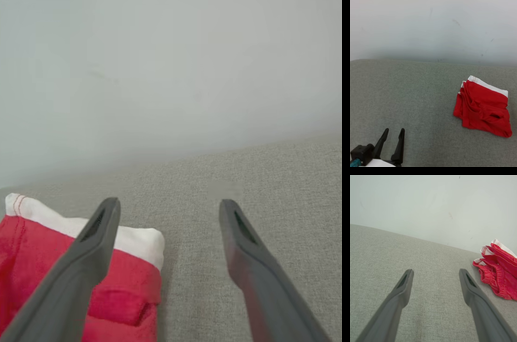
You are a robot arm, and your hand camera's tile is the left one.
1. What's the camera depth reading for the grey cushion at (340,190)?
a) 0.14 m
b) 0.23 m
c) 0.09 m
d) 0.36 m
b)
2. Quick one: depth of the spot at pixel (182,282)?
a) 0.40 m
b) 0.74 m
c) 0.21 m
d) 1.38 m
c)
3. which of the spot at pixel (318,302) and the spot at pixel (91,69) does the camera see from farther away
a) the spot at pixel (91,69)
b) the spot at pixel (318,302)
a)
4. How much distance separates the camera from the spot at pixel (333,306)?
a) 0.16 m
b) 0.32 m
a)
